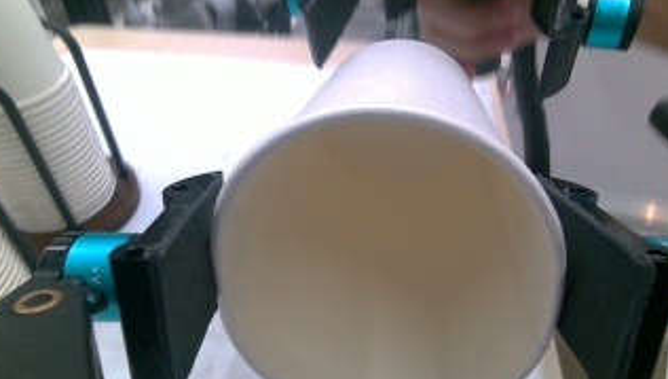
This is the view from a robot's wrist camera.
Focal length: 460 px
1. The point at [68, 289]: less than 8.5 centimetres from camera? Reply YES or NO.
YES
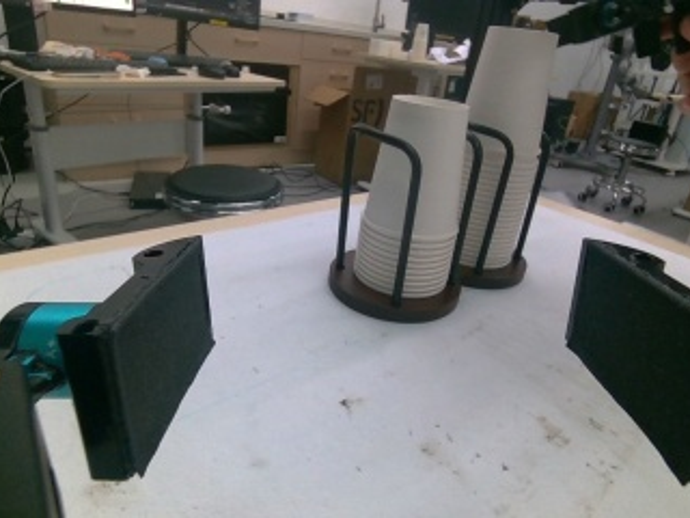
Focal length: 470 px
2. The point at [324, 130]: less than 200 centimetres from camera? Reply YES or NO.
NO
